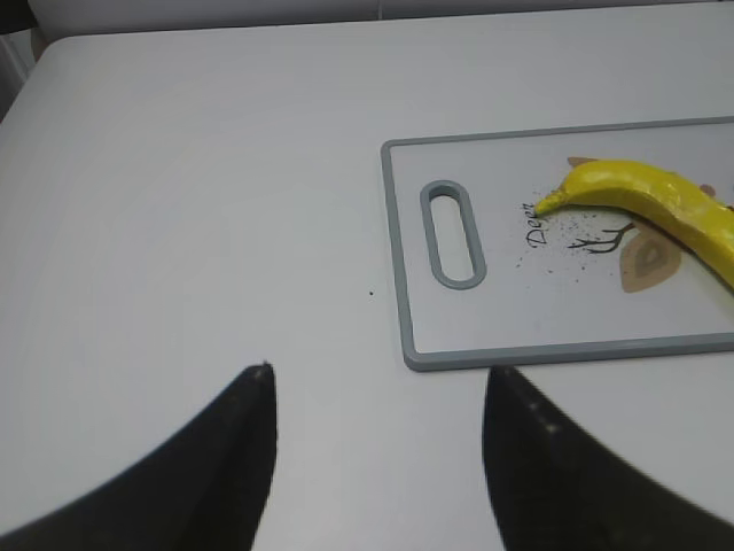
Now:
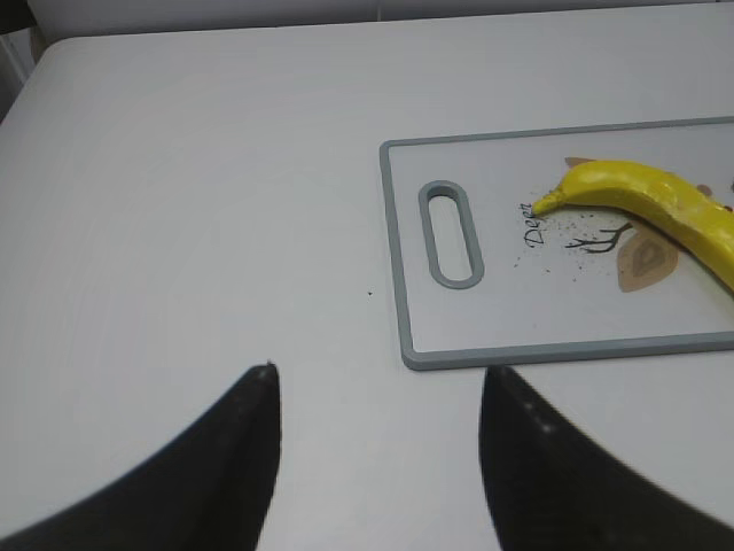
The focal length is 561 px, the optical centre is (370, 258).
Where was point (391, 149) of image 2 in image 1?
[392, 149]
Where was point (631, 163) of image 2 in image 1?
[634, 163]
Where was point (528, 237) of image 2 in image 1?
[530, 237]
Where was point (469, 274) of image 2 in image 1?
[471, 275]
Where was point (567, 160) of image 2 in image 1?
[569, 159]
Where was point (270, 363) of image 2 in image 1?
[266, 363]
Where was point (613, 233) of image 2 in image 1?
[615, 233]
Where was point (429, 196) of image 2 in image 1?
[431, 196]
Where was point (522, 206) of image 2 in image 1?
[524, 205]
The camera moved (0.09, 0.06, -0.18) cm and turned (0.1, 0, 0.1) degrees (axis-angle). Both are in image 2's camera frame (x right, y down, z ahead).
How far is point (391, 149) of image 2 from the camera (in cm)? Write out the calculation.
Match in image 1: (392, 149)
Lens distortion: small
Corrected for the turn = (392, 149) rotated by (-0.1, 0, -0.1) degrees = (392, 150)
Shift in x = 392 - 391 = 1 px, too small to triangulate
Depth by eye ≈ 49.6 cm
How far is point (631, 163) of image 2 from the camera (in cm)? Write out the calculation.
Match in image 1: (634, 163)
Lens distortion: small
Corrected for the turn = (634, 163) rotated by (-0.1, 0, -0.1) degrees = (634, 164)
Shift in x = 634 - 631 = 3 px, too small to triangulate
Depth by eye ≈ 43.2 cm
